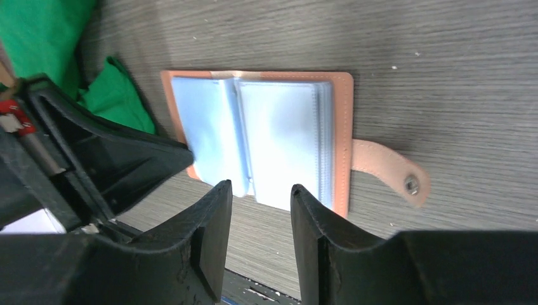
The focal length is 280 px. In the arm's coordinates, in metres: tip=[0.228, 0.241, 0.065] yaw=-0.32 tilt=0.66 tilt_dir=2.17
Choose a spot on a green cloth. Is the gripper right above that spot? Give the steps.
Green cloth: pixel (42, 23)
Going straight down, the gripper lands at: (294, 157)
Offset right in the picture ≈ -0.219 m
Offset up in the picture ≈ 0.077 m
Picture right, in the arm's axes = (cos(yaw), sin(yaw)) = (cos(-0.32), sin(-0.32)) = (0.949, -0.315)
Picture up, in the arm's axes = (-sin(yaw), cos(yaw)) = (0.315, 0.949)
Move = offset right × picture right + offset up × picture up = -0.219 × (0.949, -0.315) + 0.077 × (0.315, 0.949) = (-0.184, 0.142) m
Goal = tip + move = (0.228, 0.241) + (-0.184, 0.142) = (0.044, 0.383) m
Distance to move = √((-0.184)² + 0.142²) = 0.232 m
Lined up (within 0.02 m)? 0.232 ≥ 0.02, so no
